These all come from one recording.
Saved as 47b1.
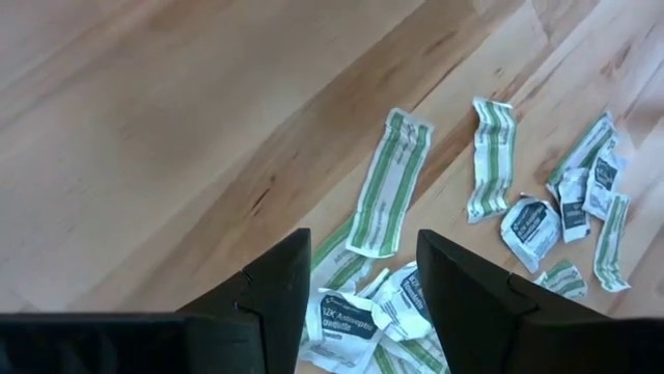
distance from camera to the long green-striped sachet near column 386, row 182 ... 0.20 m
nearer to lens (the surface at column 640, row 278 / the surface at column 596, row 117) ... The surface at column 596, row 117
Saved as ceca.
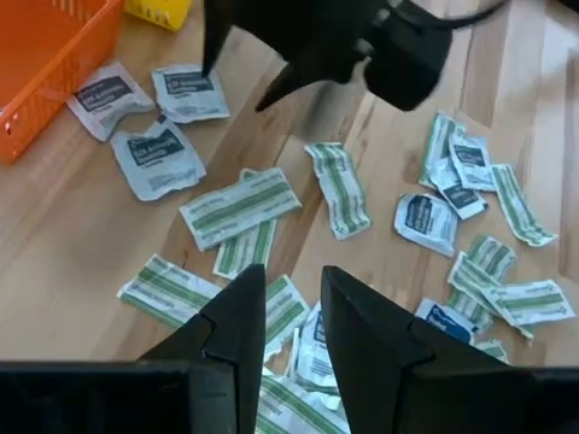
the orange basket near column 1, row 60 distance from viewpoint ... 0.25 m
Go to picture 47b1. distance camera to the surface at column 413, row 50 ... 0.20 m
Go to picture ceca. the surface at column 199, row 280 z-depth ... 0.24 m
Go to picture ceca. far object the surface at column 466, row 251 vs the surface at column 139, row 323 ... The surface at column 466, row 251
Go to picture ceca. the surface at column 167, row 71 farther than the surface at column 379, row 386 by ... 0.23 m
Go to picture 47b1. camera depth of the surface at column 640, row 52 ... 0.29 m
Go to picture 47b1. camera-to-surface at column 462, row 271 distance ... 0.08 m
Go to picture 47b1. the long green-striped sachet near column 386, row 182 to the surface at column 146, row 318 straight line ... 0.17 m
